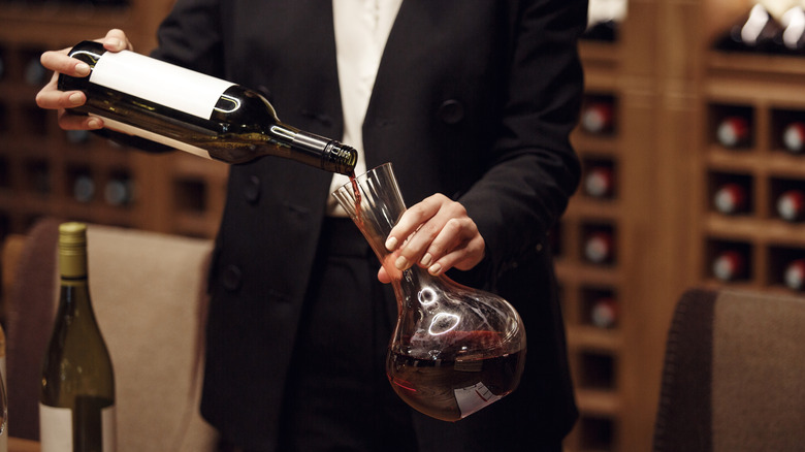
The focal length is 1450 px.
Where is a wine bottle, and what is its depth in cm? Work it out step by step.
Location: (194, 111)
Edges: (60, 74), (353, 163)
Apparent size = √((353 − 60)² + (163 − 74)²) = 306 px
True size ≈ 29.4 cm
Distance = focal length × true size / apparent size = 1450 × 29.4 / 306 = 139.3 cm
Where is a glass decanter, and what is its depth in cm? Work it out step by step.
Location: (437, 318)
Edges: (356, 178), (486, 405)
Apparent size = √((486 − 356)² + (405 − 178)²) = 262 px
True size ≈ 23.3 cm
Distance = focal length × true size / apparent size = 1450 × 23.3 / 262 = 129.0 cm
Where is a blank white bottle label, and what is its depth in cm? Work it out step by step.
Location: (159, 83)
Edges: (95, 65), (219, 97)
Apparent size = √((219 − 95)² + (97 − 65)²) = 128 px
True size ≈ 12.0 cm
Distance = focal length × true size / apparent size = 1450 × 12.0 / 128 = 135.9 cm
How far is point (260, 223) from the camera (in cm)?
172.4
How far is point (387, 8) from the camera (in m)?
1.670
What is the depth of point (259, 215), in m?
1.724
